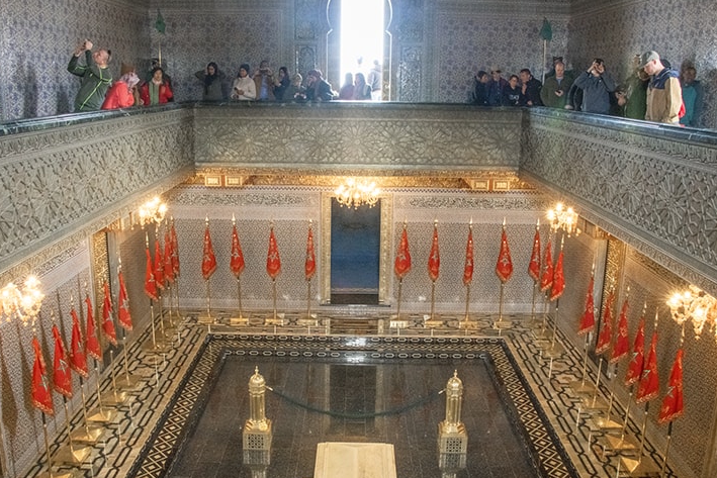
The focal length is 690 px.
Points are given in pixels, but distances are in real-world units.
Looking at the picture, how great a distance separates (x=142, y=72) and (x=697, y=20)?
888 cm

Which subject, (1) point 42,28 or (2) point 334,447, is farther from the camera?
(1) point 42,28

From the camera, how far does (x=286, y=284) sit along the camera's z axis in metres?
12.3

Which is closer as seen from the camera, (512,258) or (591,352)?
(591,352)

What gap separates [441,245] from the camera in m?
12.1

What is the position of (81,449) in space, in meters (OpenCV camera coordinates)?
(-3.03, 2.30, 7.43)

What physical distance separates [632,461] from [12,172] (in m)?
6.68

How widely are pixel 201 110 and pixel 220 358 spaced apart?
3.68 m

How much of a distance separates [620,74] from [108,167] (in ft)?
25.0

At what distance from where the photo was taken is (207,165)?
385 inches

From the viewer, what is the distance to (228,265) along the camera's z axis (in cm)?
1225

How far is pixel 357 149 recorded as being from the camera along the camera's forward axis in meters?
9.64

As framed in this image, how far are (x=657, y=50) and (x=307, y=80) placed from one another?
520 centimetres

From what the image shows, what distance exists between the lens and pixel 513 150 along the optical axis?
9.65m

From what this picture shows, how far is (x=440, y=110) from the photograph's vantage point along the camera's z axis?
945 cm

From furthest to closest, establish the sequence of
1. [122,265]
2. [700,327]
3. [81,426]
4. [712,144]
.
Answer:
1. [122,265]
2. [81,426]
3. [700,327]
4. [712,144]

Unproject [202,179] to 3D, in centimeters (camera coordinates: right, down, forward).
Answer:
(-265, -101, 1158)

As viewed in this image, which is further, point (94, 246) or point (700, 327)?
point (94, 246)

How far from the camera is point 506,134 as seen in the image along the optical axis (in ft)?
31.5

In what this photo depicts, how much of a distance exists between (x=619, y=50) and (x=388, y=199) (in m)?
4.32

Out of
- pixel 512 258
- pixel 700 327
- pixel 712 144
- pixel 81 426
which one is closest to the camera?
pixel 712 144

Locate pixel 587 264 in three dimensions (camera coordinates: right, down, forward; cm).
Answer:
(343, 38, 1040)

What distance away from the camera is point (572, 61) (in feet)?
40.9
